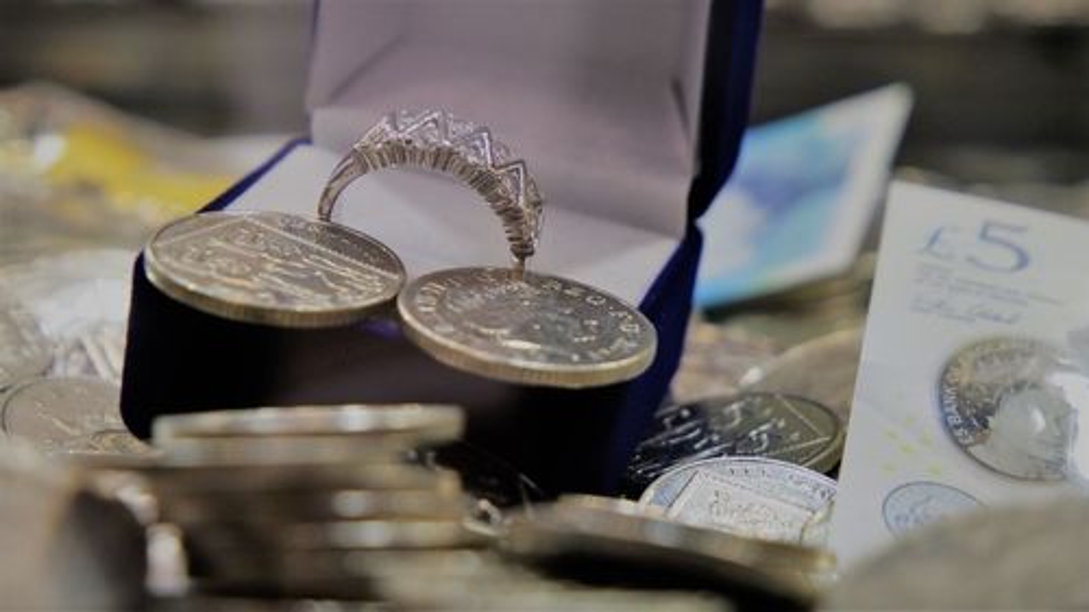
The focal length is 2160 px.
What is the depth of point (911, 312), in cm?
21.5
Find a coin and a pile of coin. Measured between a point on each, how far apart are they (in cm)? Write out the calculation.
Coin: pixel (663, 552), depth ≈ 16.3 cm
Pile of coin: pixel (306, 493), depth ≈ 16.1 cm
Difference across the image ≈ 2.7 cm
Depth difference = 16.3 − 16.1 = 0.2 cm
Straight-line distance = √(difference across the image² + depth difference²) = √(2.7² + 0.2²) = 2.7 cm
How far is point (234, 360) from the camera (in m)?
0.195
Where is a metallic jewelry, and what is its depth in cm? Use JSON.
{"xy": [451, 160], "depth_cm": 20.1}
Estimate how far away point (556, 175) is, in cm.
23.0
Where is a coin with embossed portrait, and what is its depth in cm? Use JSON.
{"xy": [273, 268], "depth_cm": 19.5}
